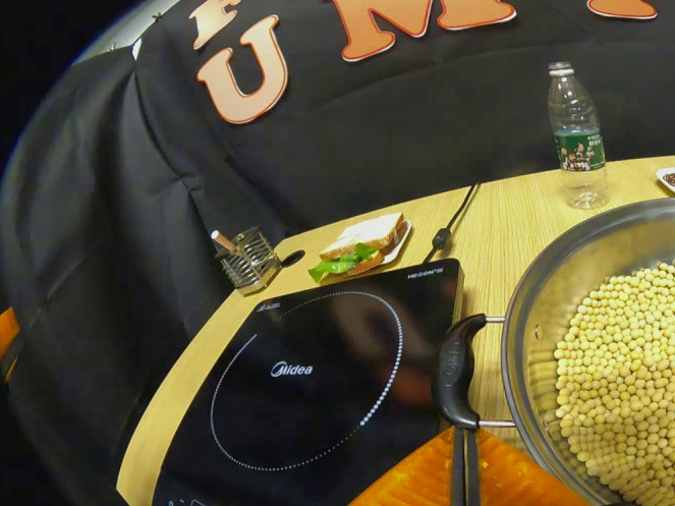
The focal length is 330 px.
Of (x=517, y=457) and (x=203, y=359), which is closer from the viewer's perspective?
(x=517, y=457)

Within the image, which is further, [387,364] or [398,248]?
[398,248]

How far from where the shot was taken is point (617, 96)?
41.3 cm

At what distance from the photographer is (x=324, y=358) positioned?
0.779 ft

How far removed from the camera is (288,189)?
908 mm

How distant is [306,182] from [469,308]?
67.9 cm

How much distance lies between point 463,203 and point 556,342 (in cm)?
37.2

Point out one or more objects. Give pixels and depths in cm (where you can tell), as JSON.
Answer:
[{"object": "water bottle", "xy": [576, 134]}, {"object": "plate", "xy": [399, 246], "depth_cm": 44.4}, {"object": "wooden table", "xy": [510, 221], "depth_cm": 41.1}, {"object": "black induction cooktop", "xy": [306, 384], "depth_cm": 22.1}, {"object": "wire utensil holder", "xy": [247, 261]}]

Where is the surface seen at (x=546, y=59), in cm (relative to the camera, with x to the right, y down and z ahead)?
(35.4, -47.1, 45.4)

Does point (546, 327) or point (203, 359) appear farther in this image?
point (203, 359)

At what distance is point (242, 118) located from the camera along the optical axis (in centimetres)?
82.3

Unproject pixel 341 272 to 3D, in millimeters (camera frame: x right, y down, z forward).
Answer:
(5, 27, 407)

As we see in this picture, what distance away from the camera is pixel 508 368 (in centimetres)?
13.5

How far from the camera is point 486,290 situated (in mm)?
300

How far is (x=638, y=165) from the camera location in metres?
0.395

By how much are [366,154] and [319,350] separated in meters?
0.610

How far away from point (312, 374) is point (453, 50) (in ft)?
2.260

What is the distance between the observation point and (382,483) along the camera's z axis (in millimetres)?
85
